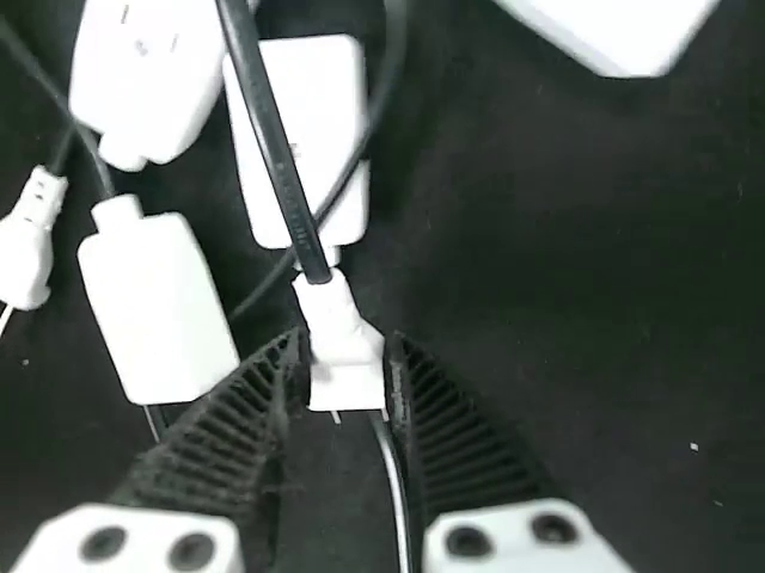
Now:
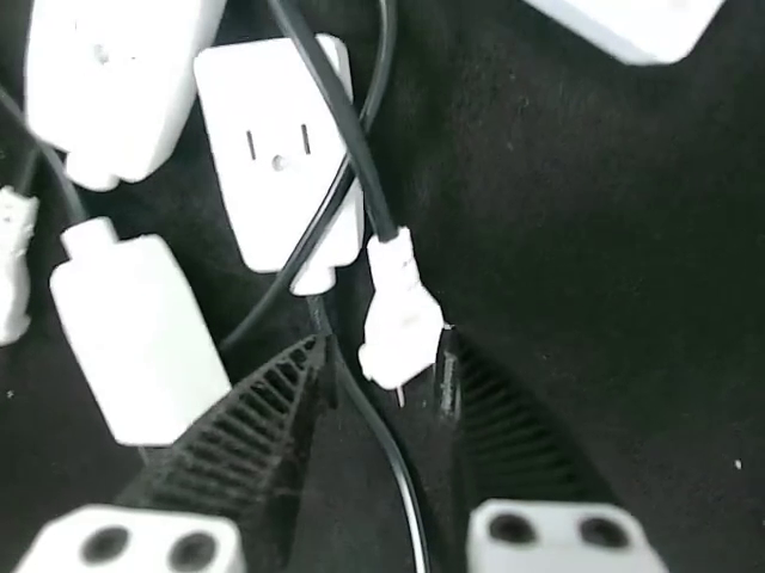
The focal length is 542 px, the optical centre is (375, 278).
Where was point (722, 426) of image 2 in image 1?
[683, 410]
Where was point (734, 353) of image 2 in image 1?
[694, 343]
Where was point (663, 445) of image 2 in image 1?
[629, 426]
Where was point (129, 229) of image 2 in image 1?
[154, 207]
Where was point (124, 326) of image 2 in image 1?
[146, 294]
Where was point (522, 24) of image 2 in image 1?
[514, 39]
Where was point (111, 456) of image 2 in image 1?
[123, 418]
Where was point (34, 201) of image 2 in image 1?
[63, 180]
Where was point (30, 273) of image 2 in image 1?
[54, 249]
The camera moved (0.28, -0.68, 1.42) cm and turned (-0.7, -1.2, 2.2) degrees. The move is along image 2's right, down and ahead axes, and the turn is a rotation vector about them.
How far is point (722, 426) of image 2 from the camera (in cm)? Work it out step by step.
In image 1: (683, 410)
Lens distortion: small
Corrected for the turn = (683, 410) rotated by (0.7, 1.2, -2.2) degrees = (702, 392)
Shift in y = 392 − 426 = -34 px
Pixels from centre = 392 − 278 = 114 px
Depth = (focal length × move down − pixels from centre × move ahead) ÷ shift = (542 × (-0.68) − 114 × 1.42) ÷ (-34) = (-368.56 − 161.88) ÷ (-34) = -530.44 ÷ (-34) = 15.6 cm
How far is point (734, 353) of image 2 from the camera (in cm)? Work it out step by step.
In image 1: (694, 343)
Lens distortion: small
Corrected for the turn = (694, 343) rotated by (0.7, 1.2, -2.2) degrees = (711, 324)
Shift in y = 324 − 353 = -29 px
Pixels from centre = 324 − 278 = 46 px
Depth = (focal length × move down − pixels from centre × move ahead) ÷ shift = (542 × (-0.68) − 46 × 1.42) ÷ (-29) = (-368.56 − 65.32) ÷ (-29) = -433.88 ÷ (-29) = 15.0 cm
